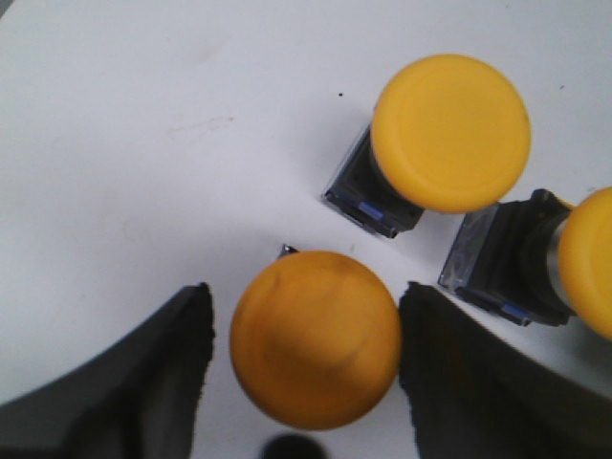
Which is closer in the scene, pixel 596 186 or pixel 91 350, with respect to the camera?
pixel 91 350

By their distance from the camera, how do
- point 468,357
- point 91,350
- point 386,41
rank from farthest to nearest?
1. point 386,41
2. point 91,350
3. point 468,357

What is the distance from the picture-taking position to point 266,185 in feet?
0.586

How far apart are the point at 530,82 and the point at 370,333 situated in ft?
0.487

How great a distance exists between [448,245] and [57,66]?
6.39 inches

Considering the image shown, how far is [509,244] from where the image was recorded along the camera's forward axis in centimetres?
14.8

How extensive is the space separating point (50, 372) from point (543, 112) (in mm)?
213

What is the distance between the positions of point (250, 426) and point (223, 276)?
5.4cm

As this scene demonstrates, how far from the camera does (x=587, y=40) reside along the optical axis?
0.204m

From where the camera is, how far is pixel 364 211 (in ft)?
0.505

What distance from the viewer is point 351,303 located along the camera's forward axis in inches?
4.04

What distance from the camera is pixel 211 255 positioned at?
173 millimetres

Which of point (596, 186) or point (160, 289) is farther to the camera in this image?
point (596, 186)

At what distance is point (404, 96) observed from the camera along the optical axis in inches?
4.33

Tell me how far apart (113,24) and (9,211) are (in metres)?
0.078

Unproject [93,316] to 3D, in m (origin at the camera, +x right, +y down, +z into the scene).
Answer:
(-0.075, 0.038, 0.165)

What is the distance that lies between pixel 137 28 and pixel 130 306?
10.4 cm

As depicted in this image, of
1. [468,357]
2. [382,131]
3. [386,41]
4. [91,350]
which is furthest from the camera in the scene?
[386,41]

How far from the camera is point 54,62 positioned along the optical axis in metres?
0.174

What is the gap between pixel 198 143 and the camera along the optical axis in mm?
177

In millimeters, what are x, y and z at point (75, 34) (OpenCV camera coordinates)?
(-86, -65, 176)

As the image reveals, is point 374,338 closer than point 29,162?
Yes

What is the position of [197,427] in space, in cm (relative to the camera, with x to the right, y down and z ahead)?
(-3.8, 7.7, 16.6)
